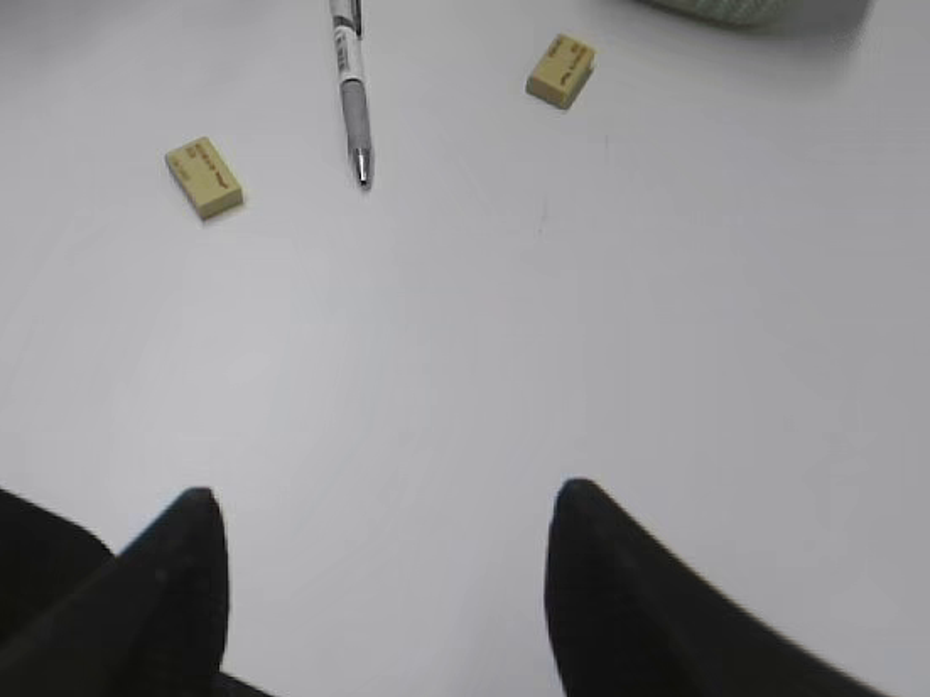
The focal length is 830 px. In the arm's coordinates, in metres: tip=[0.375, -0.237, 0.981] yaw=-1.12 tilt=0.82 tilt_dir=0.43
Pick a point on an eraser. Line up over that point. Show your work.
Eraser: at (198, 167)
Going straight down, the gripper lands at: (369, 650)
Gap right in the image ≈ -0.075 m
Gap up in the image ≈ 0.200 m
Image right, in the arm's axes = (cos(yaw), sin(yaw)) = (cos(-1.12), sin(-1.12)) = (0.436, -0.900)
Image up, in the arm's axes = (-sin(yaw), cos(yaw)) = (0.900, 0.436)
Move = gap right × image right + gap up × image up = -0.075 × (0.436, -0.900) + 0.200 × (0.900, 0.436) = (0.147, 0.155) m
Goal = tip + move = (0.375, -0.237) + (0.147, 0.155) = (0.522, -0.082) m
Distance to move = √(0.147² + 0.155²) = 0.214 m
Lined up to begin with (within 0.02 m)? 0.214 ≥ 0.02, so no
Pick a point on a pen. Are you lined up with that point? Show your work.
Pen: at (355, 134)
Going straight down, the gripper lands at: (369, 650)
Gap right in the image ≈ -0.007 m
Gap up in the image ≈ 0.222 m
Image right, in the arm's axes = (cos(yaw), sin(yaw)) = (cos(-1.12), sin(-1.12)) = (0.436, -0.900)
Image up, in the arm's axes = (-sin(yaw), cos(yaw)) = (0.900, 0.436)
Move = gap right × image right + gap up × image up = -0.007 × (0.436, -0.900) + 0.222 × (0.900, 0.436) = (0.197, 0.103) m
Goal = tip + move = (0.375, -0.237) + (0.197, 0.103) = (0.572, -0.134) m
Distance to move = √(0.197² + 0.103²) = 0.222 m
Lined up (within 0.02 m)? 0.222 ≥ 0.02, so no
